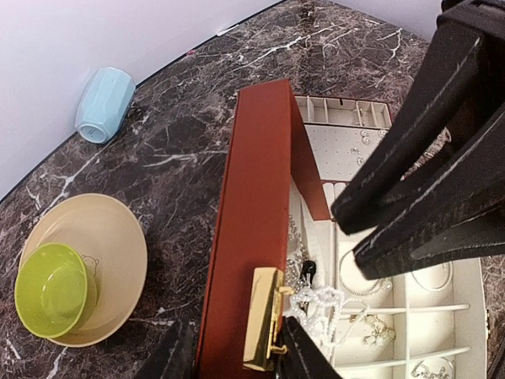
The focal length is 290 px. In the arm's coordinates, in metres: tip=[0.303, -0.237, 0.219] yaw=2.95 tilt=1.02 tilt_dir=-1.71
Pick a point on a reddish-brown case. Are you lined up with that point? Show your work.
Reddish-brown case: pixel (270, 154)
Where the gripper would land if it went straight down: (235, 330)
Error right in the picture ≈ 0.018 m
Error up in the picture ≈ 0.066 m
Picture right, in the arm's axes = (cos(yaw), sin(yaw)) = (cos(2.95), sin(2.95)) = (-0.982, 0.190)
Picture up, in the arm's axes = (-sin(yaw), cos(yaw)) = (-0.190, -0.982)
Move = error right × picture right + error up × picture up = 0.018 × (-0.982, 0.190) + 0.066 × (-0.190, -0.982) = (-0.030, -0.061) m
New position = tip + move = (0.303, -0.237) + (-0.030, -0.061) = (0.273, -0.298) m
Distance to move = √((-0.030)² + (-0.061)²) = 0.068 m
Lined up (within 0.02 m)? 0.068 ≥ 0.02, so no
